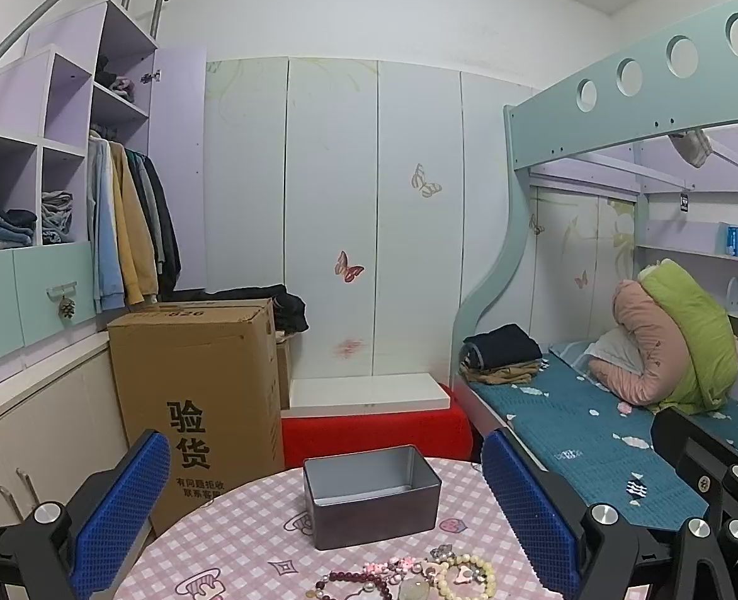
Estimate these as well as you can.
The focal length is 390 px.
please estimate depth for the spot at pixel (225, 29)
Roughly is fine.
Looks like 143 cm.
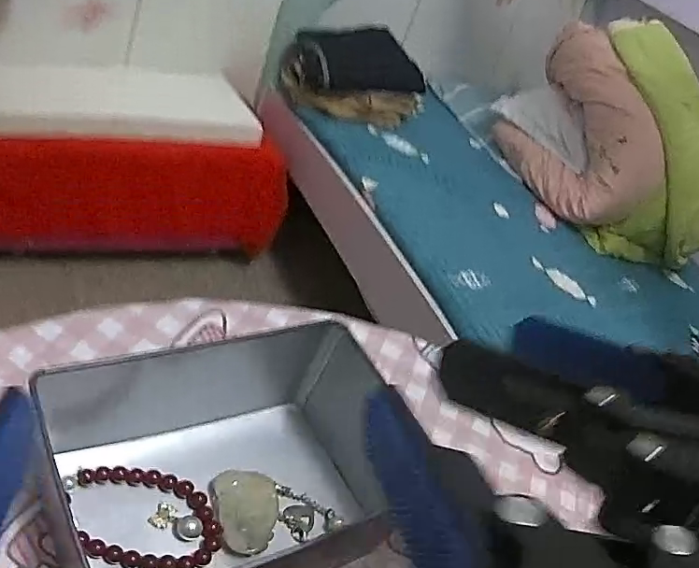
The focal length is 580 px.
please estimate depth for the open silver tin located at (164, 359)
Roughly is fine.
Looks like 22 cm.
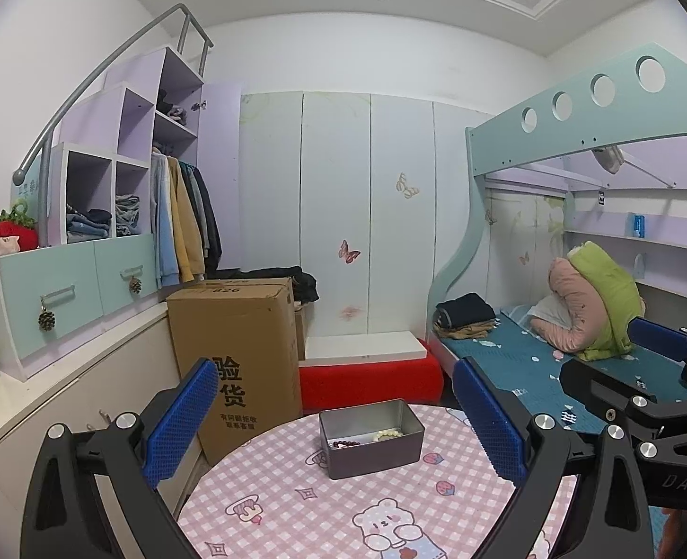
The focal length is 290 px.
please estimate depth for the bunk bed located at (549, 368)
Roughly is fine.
Looks like 109 cm.
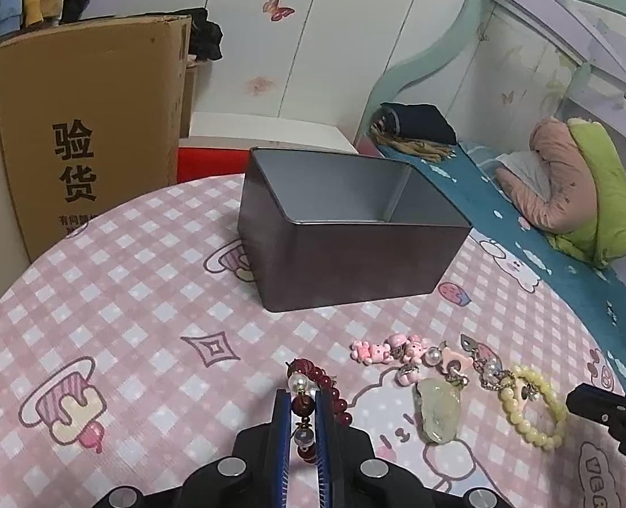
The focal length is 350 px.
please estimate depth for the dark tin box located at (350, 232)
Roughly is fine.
Looks like 20 cm.
